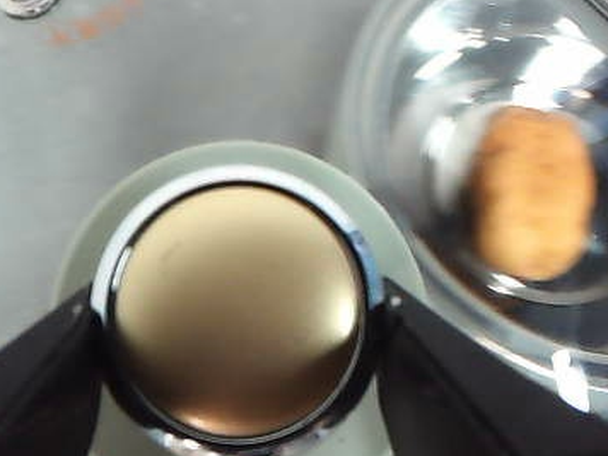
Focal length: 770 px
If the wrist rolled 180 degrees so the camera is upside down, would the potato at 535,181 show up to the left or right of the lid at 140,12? Left
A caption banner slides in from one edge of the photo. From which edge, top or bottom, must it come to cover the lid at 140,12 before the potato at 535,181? Top
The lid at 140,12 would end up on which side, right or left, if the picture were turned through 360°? Left
